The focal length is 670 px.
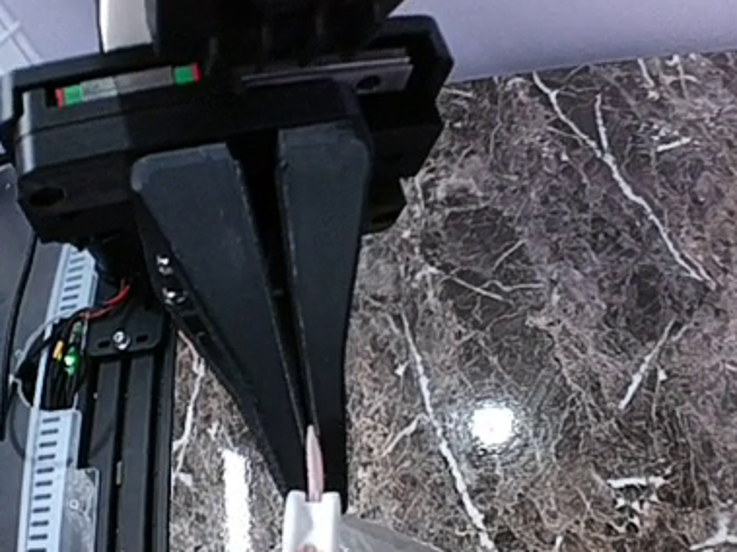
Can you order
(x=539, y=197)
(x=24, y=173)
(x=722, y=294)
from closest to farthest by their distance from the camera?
(x=24, y=173) → (x=722, y=294) → (x=539, y=197)

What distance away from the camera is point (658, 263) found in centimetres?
49.2

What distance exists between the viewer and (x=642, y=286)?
1.581 feet

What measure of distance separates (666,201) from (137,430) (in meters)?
0.466

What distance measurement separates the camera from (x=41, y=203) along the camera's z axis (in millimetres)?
125

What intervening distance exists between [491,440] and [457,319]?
9.8cm

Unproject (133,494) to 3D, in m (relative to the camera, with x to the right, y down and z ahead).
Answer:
(-0.168, 0.156, 0.439)

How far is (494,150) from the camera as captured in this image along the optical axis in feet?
1.924

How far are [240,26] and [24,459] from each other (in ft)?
1.610

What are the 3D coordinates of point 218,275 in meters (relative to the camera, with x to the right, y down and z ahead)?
(-0.028, 0.000, 0.122)

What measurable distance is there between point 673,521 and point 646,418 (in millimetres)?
74

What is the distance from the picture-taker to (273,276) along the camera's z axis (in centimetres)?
12.7

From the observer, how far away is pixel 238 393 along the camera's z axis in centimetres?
13.0

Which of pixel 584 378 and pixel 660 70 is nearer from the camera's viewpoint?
pixel 584 378

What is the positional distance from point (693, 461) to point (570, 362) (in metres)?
0.112

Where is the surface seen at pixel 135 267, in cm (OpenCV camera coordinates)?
(-19.7, -0.8, 54.1)

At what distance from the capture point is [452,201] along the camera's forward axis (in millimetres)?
558

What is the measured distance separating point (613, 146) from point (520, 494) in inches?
12.96

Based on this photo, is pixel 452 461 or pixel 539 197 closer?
pixel 452 461

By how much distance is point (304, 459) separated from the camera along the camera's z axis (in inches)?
4.97

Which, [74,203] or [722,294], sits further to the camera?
[722,294]

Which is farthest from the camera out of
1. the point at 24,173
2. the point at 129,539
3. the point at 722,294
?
the point at 722,294

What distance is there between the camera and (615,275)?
493 mm
